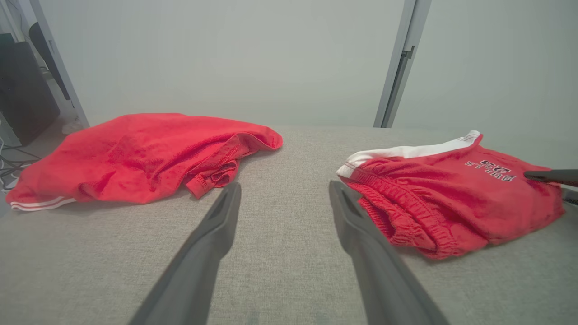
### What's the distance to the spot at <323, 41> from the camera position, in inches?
It's about 24.3 in away.

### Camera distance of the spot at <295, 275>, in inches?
Close to 7.2 in.

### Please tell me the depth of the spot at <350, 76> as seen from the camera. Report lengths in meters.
0.671 m or so.

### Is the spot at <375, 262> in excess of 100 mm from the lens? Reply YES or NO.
NO

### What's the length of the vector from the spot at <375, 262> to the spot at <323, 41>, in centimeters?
Close to 66.3 cm.

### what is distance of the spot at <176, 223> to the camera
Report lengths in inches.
8.8 in.

